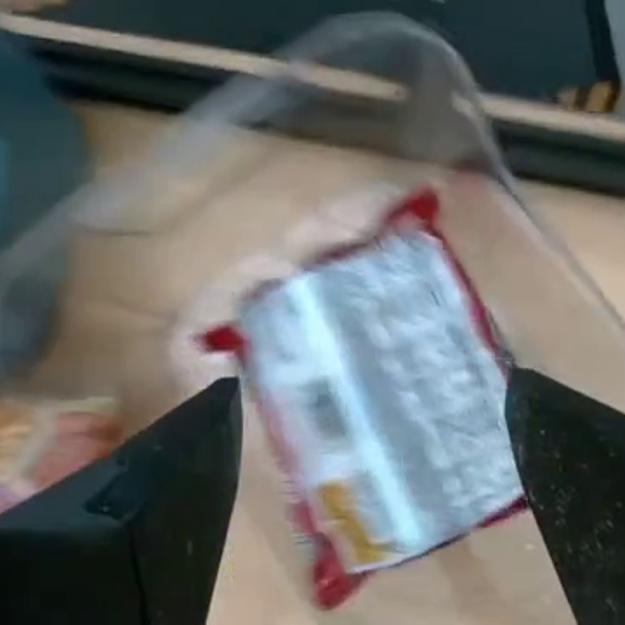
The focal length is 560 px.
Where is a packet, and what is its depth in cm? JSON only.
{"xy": [361, 339], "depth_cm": 22.7}
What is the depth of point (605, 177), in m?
0.245
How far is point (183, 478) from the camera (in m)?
0.072
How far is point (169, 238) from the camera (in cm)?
28.5
